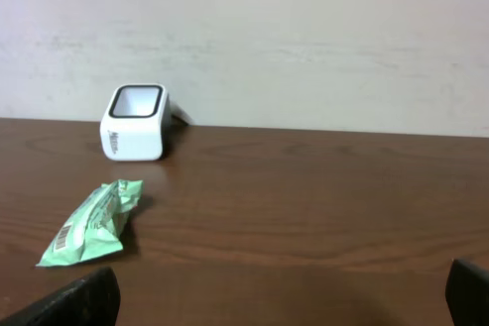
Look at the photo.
Compute the depth of the green packet in camera coordinates. In mm, please. Number only. -> 298
Okay, and how long is the green packet, in mm? Number only. -> 102
